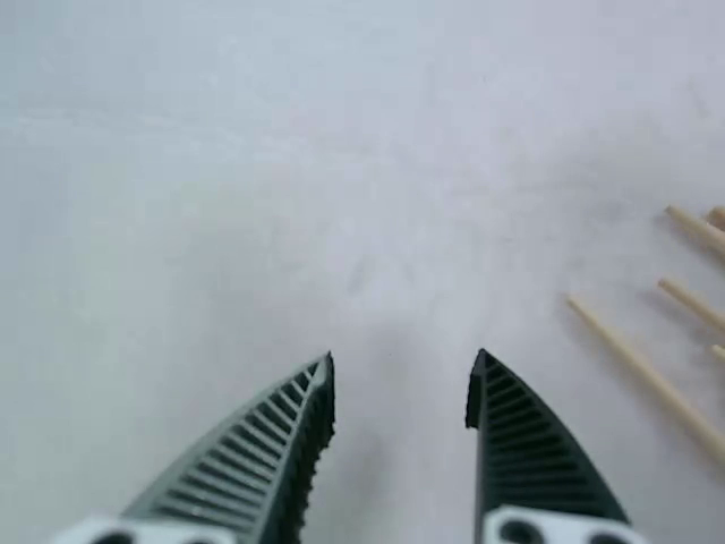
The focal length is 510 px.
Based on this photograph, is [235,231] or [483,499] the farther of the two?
[235,231]

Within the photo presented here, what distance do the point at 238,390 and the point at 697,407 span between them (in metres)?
0.13

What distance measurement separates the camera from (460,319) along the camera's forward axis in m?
0.16

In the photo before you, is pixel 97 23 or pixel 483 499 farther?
pixel 97 23

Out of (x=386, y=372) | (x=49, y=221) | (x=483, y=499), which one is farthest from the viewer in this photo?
(x=49, y=221)

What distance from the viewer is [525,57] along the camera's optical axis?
7.23 inches

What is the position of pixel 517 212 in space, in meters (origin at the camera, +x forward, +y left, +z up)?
(0.165, -0.053, 0.017)

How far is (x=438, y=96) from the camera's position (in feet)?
0.61

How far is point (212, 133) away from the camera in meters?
0.20

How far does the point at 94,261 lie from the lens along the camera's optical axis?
0.633 feet

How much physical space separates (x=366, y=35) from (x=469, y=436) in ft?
0.50

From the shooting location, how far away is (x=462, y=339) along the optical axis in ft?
0.51

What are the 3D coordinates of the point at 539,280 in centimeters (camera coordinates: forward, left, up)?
(15.6, -5.7, -0.4)

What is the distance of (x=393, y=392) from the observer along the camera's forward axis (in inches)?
6.05

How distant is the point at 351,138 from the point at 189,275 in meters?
0.08

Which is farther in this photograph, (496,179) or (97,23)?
(97,23)

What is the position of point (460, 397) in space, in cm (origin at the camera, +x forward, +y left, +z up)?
(15.0, -3.2, -3.8)

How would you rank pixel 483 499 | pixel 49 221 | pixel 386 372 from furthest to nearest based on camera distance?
pixel 49 221
pixel 386 372
pixel 483 499

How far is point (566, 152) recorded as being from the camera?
0.17 meters

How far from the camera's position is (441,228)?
168 mm

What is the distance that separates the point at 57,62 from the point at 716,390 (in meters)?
0.28

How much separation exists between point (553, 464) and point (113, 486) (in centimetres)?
13.5

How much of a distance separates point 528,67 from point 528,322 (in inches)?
3.61
